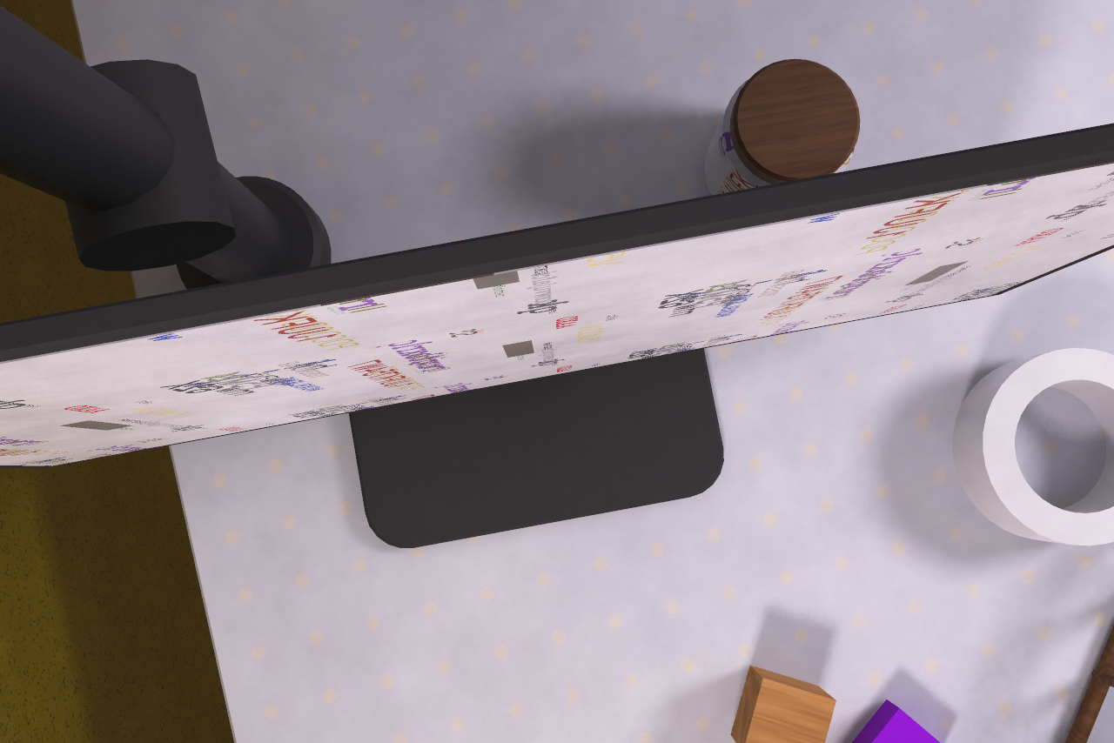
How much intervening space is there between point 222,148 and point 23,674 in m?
0.343

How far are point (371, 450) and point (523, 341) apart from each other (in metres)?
0.264

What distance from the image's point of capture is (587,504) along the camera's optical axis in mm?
654

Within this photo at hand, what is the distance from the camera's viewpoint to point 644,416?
65.9cm

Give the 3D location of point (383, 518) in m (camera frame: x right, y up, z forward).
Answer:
(-0.104, -0.088, 0.654)

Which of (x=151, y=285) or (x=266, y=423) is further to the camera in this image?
(x=151, y=285)

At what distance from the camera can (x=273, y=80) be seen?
0.690 meters

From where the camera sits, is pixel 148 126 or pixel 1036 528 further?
pixel 1036 528

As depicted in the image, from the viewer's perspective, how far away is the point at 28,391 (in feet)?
1.063

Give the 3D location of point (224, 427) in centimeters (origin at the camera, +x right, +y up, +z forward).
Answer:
(-16.6, -2.8, 54.2)

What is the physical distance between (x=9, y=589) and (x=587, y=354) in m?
0.406

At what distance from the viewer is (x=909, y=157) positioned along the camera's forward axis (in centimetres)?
68.4

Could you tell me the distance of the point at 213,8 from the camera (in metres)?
0.694

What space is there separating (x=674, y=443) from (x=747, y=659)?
0.137 meters

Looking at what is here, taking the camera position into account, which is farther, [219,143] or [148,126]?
[219,143]

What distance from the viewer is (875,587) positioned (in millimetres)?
659

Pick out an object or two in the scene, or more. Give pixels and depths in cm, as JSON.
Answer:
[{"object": "jar", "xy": [783, 128], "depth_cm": 58.3}]

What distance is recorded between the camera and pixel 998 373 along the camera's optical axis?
649 mm
